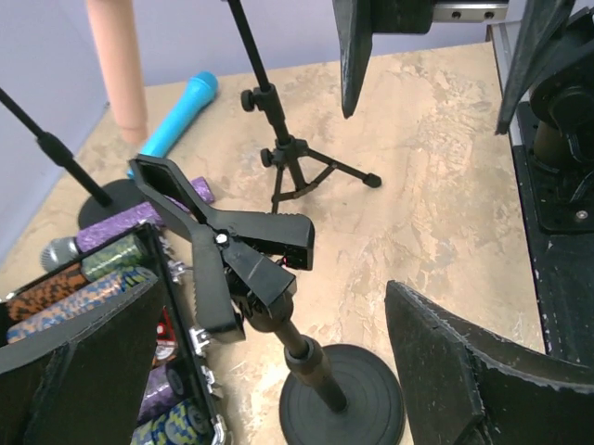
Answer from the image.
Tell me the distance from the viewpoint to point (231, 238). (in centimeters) 13.8 centimeters
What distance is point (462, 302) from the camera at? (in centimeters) 38.1 centimeters
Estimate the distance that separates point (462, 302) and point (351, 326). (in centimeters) 10.9 centimeters
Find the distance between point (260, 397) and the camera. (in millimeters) 374 millimeters
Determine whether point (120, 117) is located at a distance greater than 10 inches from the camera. Yep
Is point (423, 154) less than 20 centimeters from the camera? Nope
